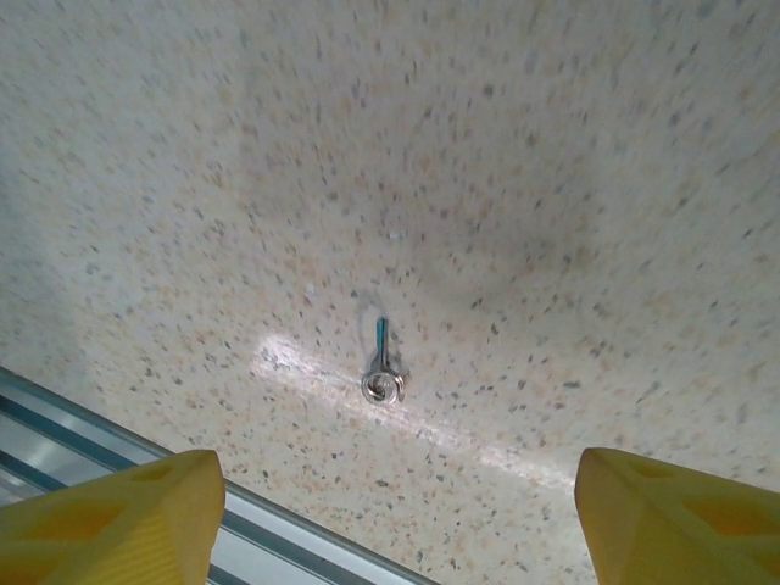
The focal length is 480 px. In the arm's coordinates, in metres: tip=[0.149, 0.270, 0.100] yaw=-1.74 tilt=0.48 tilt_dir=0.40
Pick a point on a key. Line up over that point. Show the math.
Key: pixel (380, 361)
Where the gripper would land: (462, 373)
Gap right in the image: about -0.032 m
Gap up in the image: about 0.004 m
Image right, in the arm's axes = (cos(yaw), sin(yaw)) = (cos(-1.74), sin(-1.74)) = (-0.168, -0.986)
Image up, in the arm's axes = (-sin(yaw), cos(yaw)) = (0.986, -0.168)
Move = gap right * image right + gap up * image up = -0.032 * (-0.168, -0.986) + 0.004 * (0.986, -0.168) = (0.009, 0.031) m
Target = tip + move = (0.149, 0.270) + (0.009, 0.031) = (0.158, 0.301) m
Length of the move = sqrt(0.009^2 + 0.031^2) = 0.032 m
Lined up already (within 0.02 m)? 0.032 >= 0.02, so no
